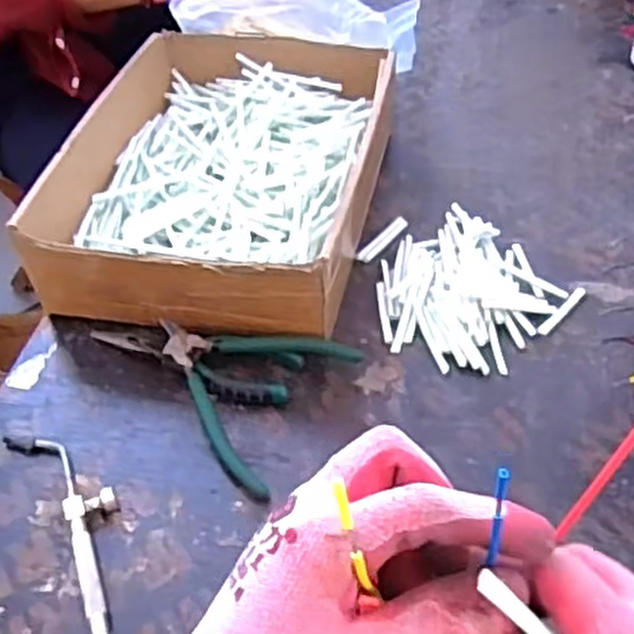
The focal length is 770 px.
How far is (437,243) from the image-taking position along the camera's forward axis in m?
0.64

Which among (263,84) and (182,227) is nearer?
(182,227)

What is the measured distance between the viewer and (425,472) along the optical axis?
280mm

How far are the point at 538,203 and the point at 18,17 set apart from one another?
0.68m

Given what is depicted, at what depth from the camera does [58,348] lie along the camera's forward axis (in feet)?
1.92

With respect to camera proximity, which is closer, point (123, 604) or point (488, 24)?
point (123, 604)

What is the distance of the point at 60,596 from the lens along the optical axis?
0.45 m

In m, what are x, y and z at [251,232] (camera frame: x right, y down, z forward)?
(-0.054, -0.070, 0.634)

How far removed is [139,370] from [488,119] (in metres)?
0.45

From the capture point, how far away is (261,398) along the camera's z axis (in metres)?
0.54

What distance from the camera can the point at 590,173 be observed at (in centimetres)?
71.8

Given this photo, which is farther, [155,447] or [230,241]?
[230,241]

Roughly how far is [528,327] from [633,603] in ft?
1.09

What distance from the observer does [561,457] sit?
1.665 ft

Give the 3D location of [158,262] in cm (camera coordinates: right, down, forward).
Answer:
(-10.8, -3.7, 51.9)

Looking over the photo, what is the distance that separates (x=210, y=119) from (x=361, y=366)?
1.028ft

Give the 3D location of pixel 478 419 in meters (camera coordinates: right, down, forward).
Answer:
(0.108, 0.069, 0.530)

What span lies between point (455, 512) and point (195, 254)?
41.4cm

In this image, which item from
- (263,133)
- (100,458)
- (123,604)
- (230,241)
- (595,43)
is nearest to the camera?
(123,604)

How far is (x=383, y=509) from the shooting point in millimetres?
253

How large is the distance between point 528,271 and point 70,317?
0.37 metres

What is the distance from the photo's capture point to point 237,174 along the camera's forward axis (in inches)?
26.42

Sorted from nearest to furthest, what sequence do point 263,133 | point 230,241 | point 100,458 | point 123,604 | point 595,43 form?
point 123,604
point 100,458
point 230,241
point 263,133
point 595,43
